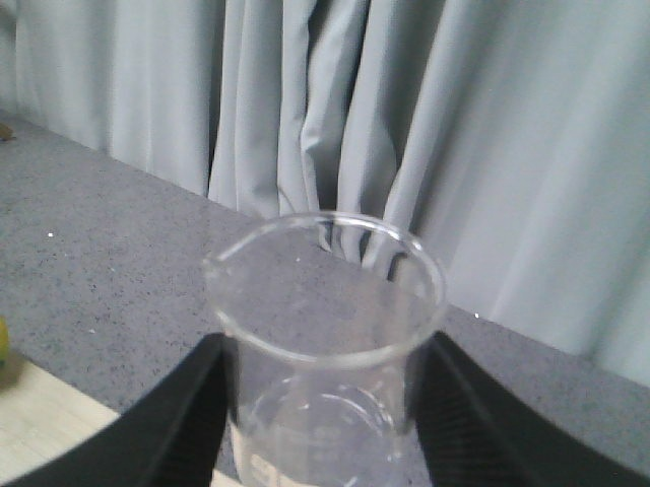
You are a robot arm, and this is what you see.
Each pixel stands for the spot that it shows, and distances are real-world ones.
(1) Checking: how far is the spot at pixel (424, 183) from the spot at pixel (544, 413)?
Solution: 0.251 m.
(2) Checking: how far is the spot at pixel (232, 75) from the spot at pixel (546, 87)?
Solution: 0.340 m.
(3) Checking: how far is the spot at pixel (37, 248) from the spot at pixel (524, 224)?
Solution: 0.501 m.
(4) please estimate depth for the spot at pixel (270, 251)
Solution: 0.114 m.
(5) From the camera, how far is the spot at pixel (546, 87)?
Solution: 0.457 m.
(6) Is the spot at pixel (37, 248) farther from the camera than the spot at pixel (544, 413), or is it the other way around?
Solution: The spot at pixel (37, 248).
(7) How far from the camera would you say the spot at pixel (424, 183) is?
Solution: 0.542 m.
